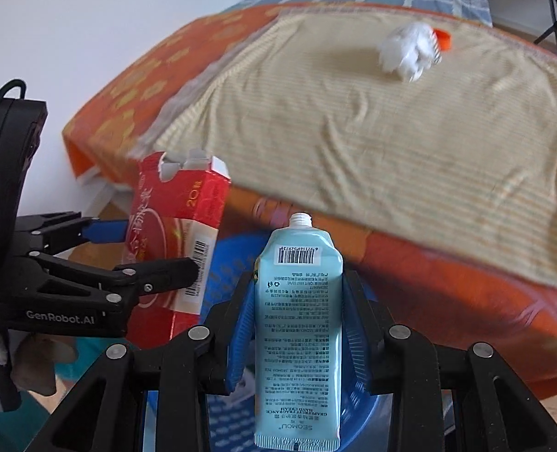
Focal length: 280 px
Which is closer to where the photo was taken from, the bed at pixel (396, 141) or the point at (271, 149)? (Use absent if it's out of view.) -> bed at pixel (396, 141)
Estimate the real-world distance between the blue plastic basket at pixel (355, 413) and the point at (339, 286). (in m) Digits only. (Use absent if it's out of view.) -> 0.159
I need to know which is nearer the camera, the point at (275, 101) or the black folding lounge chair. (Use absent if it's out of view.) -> absent
Locate a capless pale-blue cream tube and estimate the distance from the camera (m). (Use absent if it's out of view.) -> (298, 337), 0.105 meters
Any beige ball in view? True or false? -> false
